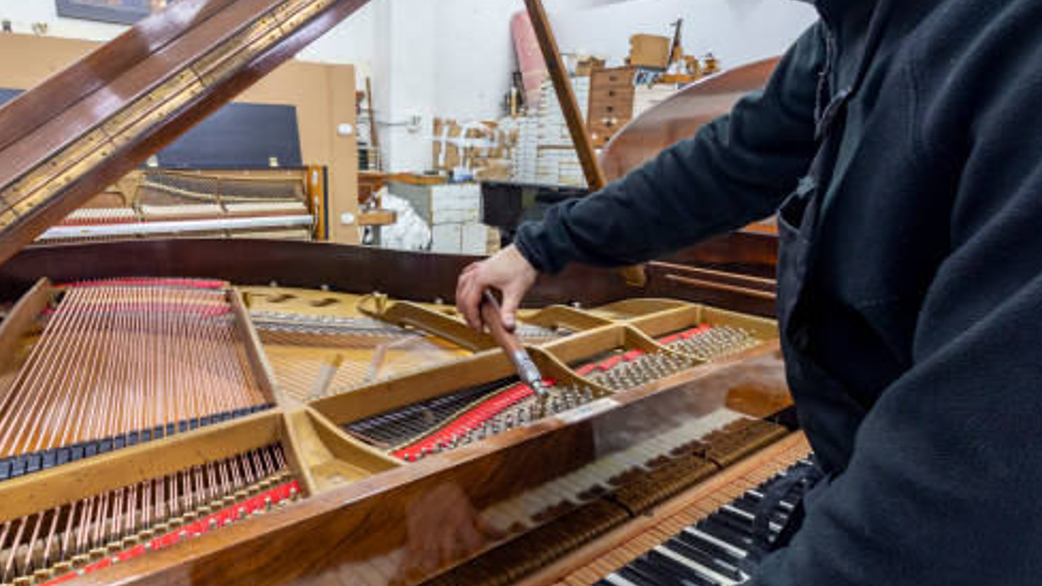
What depth would a depth sensor at the camera report for the piano key @ (699, 563)? (in inches) -> 32.2 inches
Let me know the depth of the surface at (691, 203). (in inches) -> 30.6 inches
Find the distance between the surface at (610, 542) and the camera. (in inches) -> 33.3 inches
